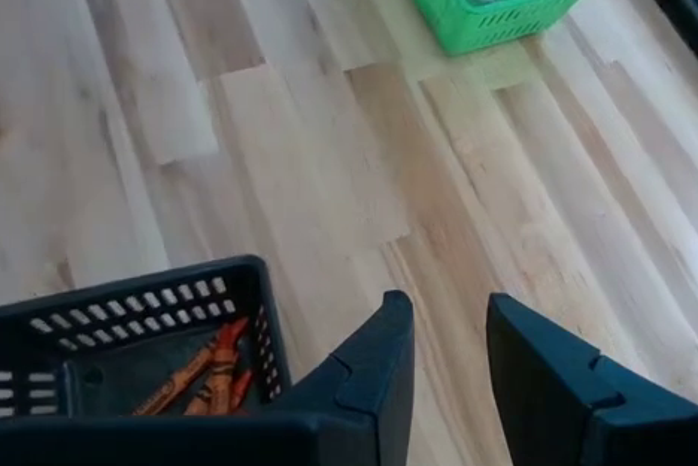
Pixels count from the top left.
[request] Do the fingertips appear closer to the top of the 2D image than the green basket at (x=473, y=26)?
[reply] No.
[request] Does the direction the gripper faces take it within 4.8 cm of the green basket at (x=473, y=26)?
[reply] No
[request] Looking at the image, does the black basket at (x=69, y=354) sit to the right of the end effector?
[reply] No
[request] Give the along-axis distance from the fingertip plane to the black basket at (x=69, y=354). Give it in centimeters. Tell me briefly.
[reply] Around 8.9 cm forward.
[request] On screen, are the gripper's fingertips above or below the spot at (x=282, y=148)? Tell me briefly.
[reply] In the image, the gripper's fingertips are below the spot at (x=282, y=148).
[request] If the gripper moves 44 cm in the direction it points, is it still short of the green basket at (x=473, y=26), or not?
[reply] No
